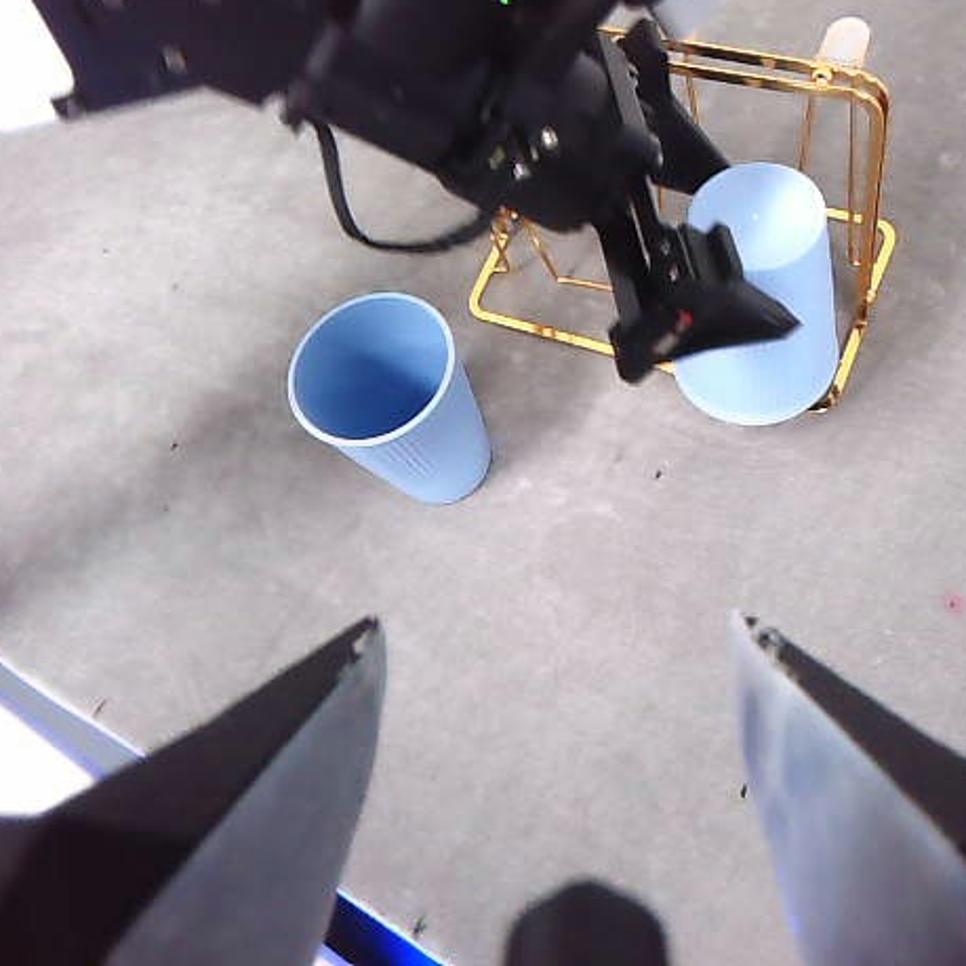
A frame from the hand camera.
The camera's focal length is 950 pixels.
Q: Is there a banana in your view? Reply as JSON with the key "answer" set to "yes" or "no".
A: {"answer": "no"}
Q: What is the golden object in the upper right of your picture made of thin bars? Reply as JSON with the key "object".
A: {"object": "wire rack"}
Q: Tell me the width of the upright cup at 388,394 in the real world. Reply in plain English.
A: About 10.9 cm.
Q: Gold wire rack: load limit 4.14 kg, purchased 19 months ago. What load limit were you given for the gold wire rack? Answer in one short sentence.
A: The gold wire rack's load limit is 4.14 kg.
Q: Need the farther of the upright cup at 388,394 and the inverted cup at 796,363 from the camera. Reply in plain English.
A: It's the upright cup.
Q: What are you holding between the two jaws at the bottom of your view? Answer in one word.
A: Nothing
